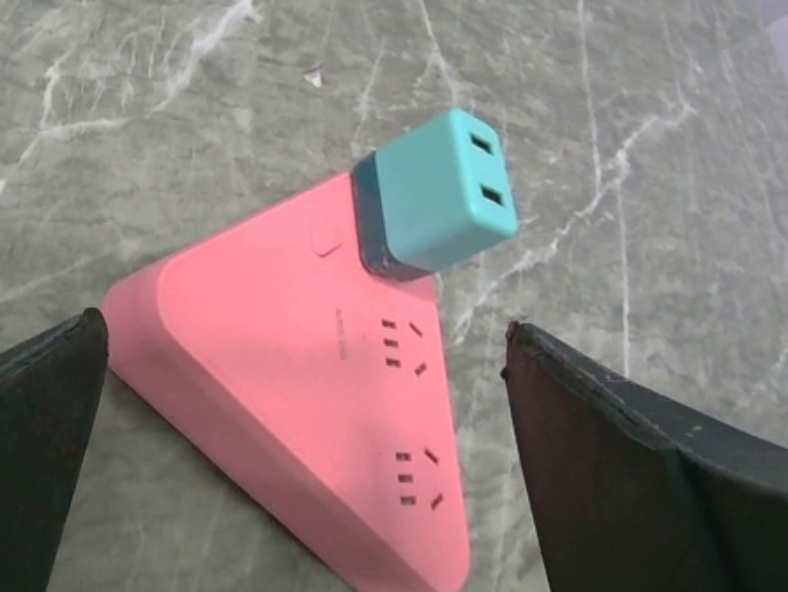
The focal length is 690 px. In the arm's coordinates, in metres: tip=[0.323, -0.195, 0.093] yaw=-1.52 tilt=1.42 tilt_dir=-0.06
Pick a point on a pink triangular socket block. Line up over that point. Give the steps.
Pink triangular socket block: at (295, 363)
Spot straight below the gripper: (229, 375)
Error right in the image ~ 0.021 m
Error up in the image ~ 0.009 m
Image right, in the arm's axes = (cos(yaw), sin(yaw)) = (cos(-1.52), sin(-1.52)) = (0.051, -0.999)
Image up, in the arm's axes = (-sin(yaw), cos(yaw)) = (0.999, 0.051)
Move = error right * image right + error up * image up = 0.021 * (0.051, -0.999) + 0.009 * (0.999, 0.051) = (0.010, -0.021) m
Target = tip + move = (0.323, -0.195) + (0.010, -0.021) = (0.333, -0.216) m
Distance to move = sqrt(0.010**2 + (-0.021)**2) = 0.023 m
Lined up before the move (within 0.02 m)? 0.023 >= 0.02, so no
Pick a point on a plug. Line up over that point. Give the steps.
Plug: at (433, 204)
Spot straight below the gripper: (229, 375)
Error right in the image ~ 0.049 m
Error up in the image ~ 0.056 m
Image right, in the arm's axes = (cos(yaw), sin(yaw)) = (cos(-1.52), sin(-1.52)) = (0.051, -0.999)
Image up, in the arm's axes = (-sin(yaw), cos(yaw)) = (0.999, 0.051)
Move = error right * image right + error up * image up = 0.049 * (0.051, -0.999) + 0.056 * (0.999, 0.051) = (0.058, -0.046) m
Target = tip + move = (0.323, -0.195) + (0.058, -0.046) = (0.381, -0.241) m
Distance to move = sqrt(0.058**2 + (-0.046)**2) = 0.074 m
Lined up before the move (within 0.02 m)? 0.074 >= 0.02, so no
